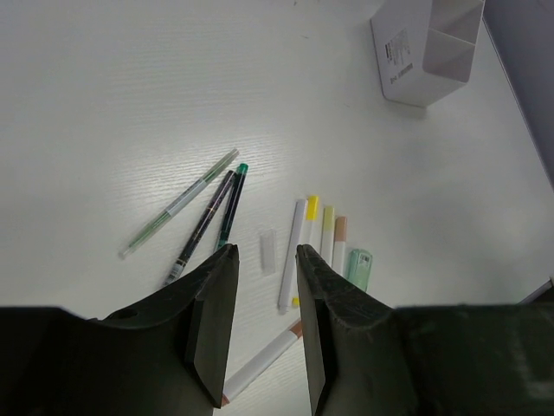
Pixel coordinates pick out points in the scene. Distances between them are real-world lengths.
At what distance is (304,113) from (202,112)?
0.13m

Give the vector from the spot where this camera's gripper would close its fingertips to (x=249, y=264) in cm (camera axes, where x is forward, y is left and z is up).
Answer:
(19.1, 2.4, -3.6)

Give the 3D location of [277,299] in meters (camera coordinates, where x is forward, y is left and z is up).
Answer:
(0.346, 0.002, -0.088)

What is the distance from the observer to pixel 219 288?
0.11 meters

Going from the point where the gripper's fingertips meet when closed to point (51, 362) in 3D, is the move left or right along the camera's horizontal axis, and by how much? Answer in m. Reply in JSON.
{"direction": "left", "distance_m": 0.018}

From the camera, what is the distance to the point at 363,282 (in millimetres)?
390

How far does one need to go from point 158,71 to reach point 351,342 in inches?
14.38

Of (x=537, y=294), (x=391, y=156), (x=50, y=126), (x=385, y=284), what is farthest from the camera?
(x=537, y=294)

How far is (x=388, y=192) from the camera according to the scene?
44.8 cm

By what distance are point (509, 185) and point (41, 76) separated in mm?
674

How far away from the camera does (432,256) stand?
45.7 centimetres

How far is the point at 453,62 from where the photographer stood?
1.565ft

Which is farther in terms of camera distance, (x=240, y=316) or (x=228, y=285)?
(x=240, y=316)

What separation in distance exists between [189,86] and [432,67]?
35.9 cm

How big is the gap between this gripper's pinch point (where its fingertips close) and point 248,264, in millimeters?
196

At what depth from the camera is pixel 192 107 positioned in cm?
35.2

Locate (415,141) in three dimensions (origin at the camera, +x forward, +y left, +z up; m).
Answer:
(0.496, -0.201, 0.105)

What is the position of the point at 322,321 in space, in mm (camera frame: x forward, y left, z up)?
(72, -9, -23)

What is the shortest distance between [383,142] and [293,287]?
24.4 cm

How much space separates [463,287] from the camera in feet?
1.55

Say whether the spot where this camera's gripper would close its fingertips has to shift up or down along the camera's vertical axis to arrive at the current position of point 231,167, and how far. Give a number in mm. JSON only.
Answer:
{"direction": "up", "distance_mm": 64}

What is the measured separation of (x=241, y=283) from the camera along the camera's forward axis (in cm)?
33.3

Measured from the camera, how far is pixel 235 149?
1.183 feet

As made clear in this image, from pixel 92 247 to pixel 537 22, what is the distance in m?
0.85

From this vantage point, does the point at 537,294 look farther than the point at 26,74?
Yes

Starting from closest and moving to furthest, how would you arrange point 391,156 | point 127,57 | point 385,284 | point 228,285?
point 228,285
point 127,57
point 385,284
point 391,156

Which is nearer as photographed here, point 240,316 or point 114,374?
point 114,374
